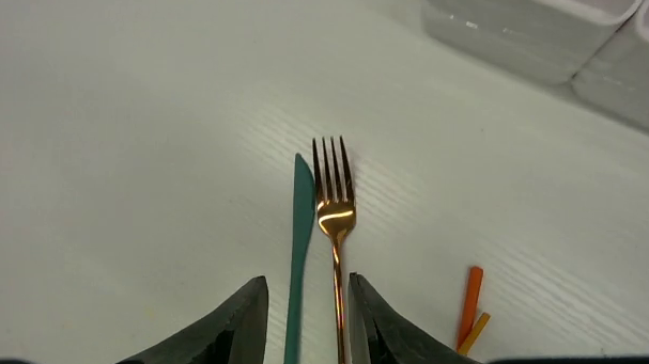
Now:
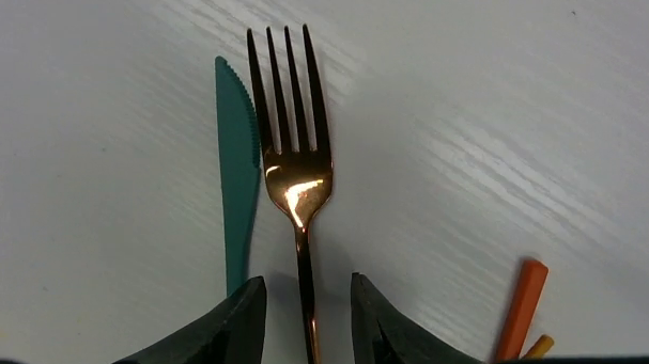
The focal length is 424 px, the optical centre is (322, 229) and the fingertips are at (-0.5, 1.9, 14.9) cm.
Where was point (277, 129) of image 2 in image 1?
[325, 190]
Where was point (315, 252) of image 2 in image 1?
[343, 261]
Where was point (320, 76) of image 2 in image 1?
[349, 162]
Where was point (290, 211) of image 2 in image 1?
[329, 234]
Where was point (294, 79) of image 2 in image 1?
[335, 164]
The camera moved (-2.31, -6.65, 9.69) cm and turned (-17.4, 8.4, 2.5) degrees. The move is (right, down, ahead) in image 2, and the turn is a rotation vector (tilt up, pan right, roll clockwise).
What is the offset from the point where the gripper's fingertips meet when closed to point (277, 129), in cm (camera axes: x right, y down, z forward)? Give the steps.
In image 1: (325, 190)
Lens distortion: small
Without the rotation = (325, 190) rotated by (17.4, -8.4, -2.5) degrees = (255, 52)
Shift in y = 52 - 129 = -77 px
Pixels from centre = 52 - 229 = -177 px
Depth = (focal length × move down - pixels from centre × move ahead) / shift = (424 × (-6.65) - (-177) × 9.69) / (-77) = (-2819.6 - (-1715.13)) / (-77) = -1104.47 / (-77) = 14.3 cm
Right of the camera = (x - centre x) × depth / focal length = (277 - 322) × 14.3 / 424 = -1.5 cm
Down from the camera = (y - centre y) × depth / focal length = (129 - 229) × 14.3 / 424 = -3.4 cm
Offset = (right, down, depth) - fingertips = (-1.5, -3.4, 14.3) - (-0.5, 1.9, 14.9) = (-1.0, -5.3, -0.6) cm
Between the fingers? no
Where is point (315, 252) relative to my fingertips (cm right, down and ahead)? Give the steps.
In image 1: (343, 261)
Lens distortion: small
Without the rotation = (343, 261) rotated by (17.4, -8.4, -2.5) degrees = (279, 131)
Shift in y = 131 - 252 = -121 px
Pixels from centre = 131 - 229 = -98 px
Depth = (focal length × move down - pixels from centre × move ahead) / shift = (424 × (-6.65) - (-98) × 9.69) / (-121) = (-2819.6 - (-949.62)) / (-121) = -1869.98 / (-121) = 15.5 cm
Right of the camera = (x - centre x) × depth / focal length = (315 - 322) × 15.5 / 424 = -0.3 cm
Down from the camera = (y - centre y) × depth / focal length = (252 - 229) × 15.5 / 424 = 0.8 cm
Offset = (right, down, depth) - fingertips = (-0.3, 0.8, 15.5) - (-0.5, 1.9, 14.9) = (0.2, -1.1, 0.6) cm
Between the fingers? maybe
